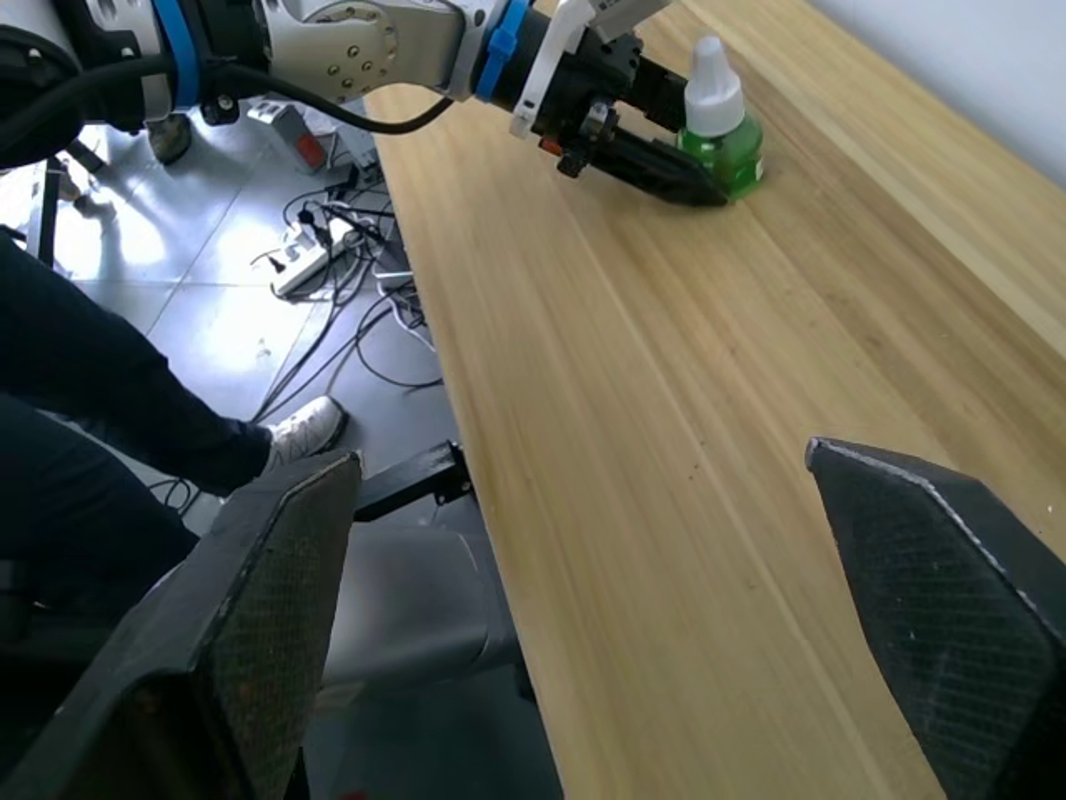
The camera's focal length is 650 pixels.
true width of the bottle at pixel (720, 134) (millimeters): 35
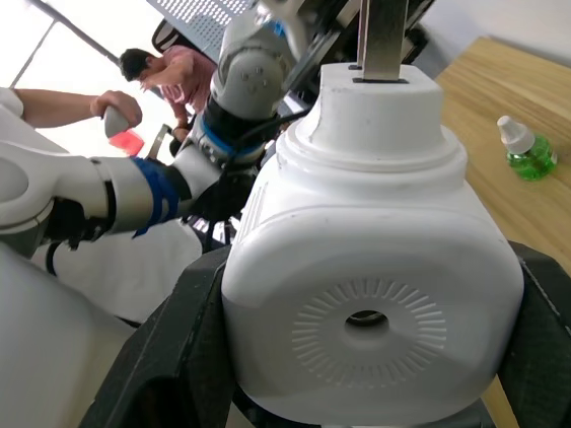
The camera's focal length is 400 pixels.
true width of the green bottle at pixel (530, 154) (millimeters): 36
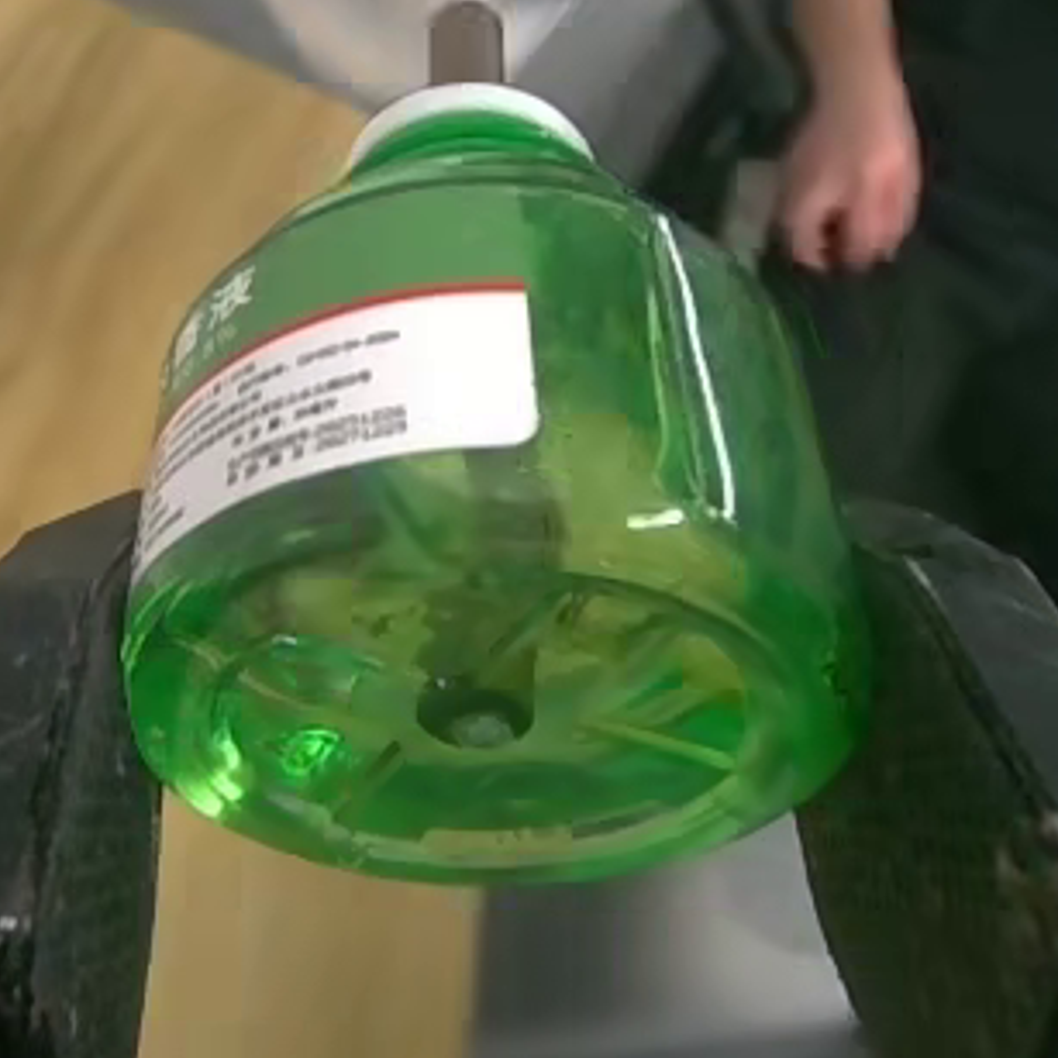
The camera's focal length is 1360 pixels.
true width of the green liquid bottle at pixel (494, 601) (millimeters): 38
